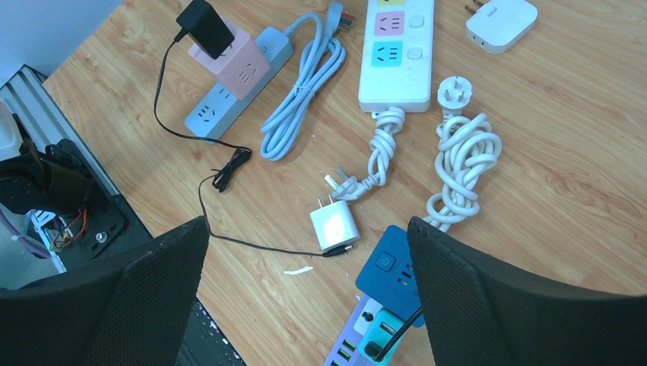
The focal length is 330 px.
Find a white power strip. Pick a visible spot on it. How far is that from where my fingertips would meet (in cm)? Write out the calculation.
Where the fingertips would meet: at (307, 224), depth: about 14.9 cm
White power strip: at (398, 33), depth: about 38.0 cm
Forward = object depth - fingertip depth = 38.0 - 14.9 = 23.1 cm
Right of the fingertips: about 9.7 cm
Down from the fingertips: about -19.1 cm
Straight-line distance = sqrt(forward^2 + right^2 + down^2) = sqrt(23.1^2 + 9.7^2 + (-19.1)^2) = 31.5 cm
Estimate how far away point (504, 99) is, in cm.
36.0
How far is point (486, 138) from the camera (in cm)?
31.3
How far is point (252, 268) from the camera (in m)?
0.380
